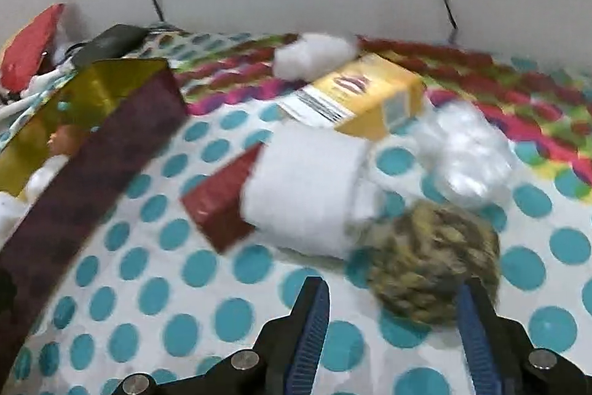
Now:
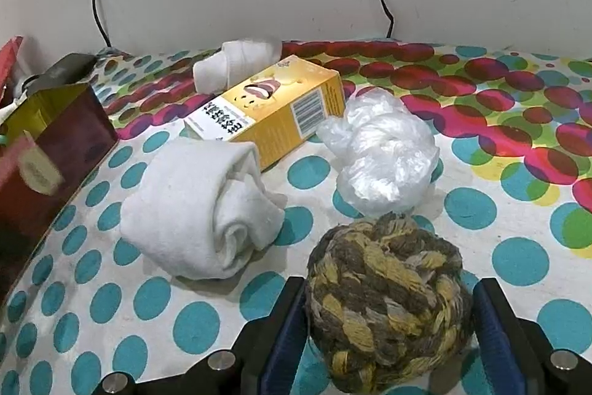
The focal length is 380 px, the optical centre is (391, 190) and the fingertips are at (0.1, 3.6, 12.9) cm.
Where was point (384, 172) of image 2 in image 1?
[473, 172]
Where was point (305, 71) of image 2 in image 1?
[392, 72]
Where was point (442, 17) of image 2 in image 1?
[500, 29]
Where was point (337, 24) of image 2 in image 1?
[402, 24]
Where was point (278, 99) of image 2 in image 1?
[371, 96]
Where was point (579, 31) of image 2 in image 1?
out of view
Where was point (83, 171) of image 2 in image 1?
[154, 142]
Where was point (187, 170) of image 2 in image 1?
[315, 158]
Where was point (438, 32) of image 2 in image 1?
[494, 41]
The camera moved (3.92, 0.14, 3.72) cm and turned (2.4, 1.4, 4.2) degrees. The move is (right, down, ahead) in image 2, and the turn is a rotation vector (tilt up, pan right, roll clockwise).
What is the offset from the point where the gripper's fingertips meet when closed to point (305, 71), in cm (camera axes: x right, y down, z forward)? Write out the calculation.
In image 1: (392, 72)
Lens distortion: small
With the camera's turn undone = (392, 72) rotated by (-2.4, -1.4, -4.2) degrees = (375, 90)
Disparity in x = 375 - 305 = 70 px
Pixels from centre = 375 - 391 = -16 px
Depth = (focal length · move right - pixels from centre · move ahead) / disparity = (380 · 3.92 - (-16) · 3.72) / 70 = (1489.6 - (-59.52)) / 70 = 1549.12 / 70 = 22.1 cm
Right of the camera ≈ -5.3 cm
Down from the camera ≈ -7.3 cm
Offset = (right, down, depth) - fingertips = (-5.3, -7.3, 22.1) - (0.1, 3.6, 12.9) = (-5.4, -10.9, 9.2) cm
Between the fingers? no
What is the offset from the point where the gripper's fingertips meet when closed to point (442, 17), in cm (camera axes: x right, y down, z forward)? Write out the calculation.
In image 1: (500, 29)
Lens distortion: too large to triangulate
Depth by eye ≈ 27.5 cm
Right of the camera ≈ 4.0 cm
Down from the camera ≈ -13.6 cm
Offset = (right, down, depth) - fingertips = (4.0, -13.6, 27.5) - (0.1, 3.6, 12.9) = (3.9, -17.2, 14.6) cm
Between the fingers? no
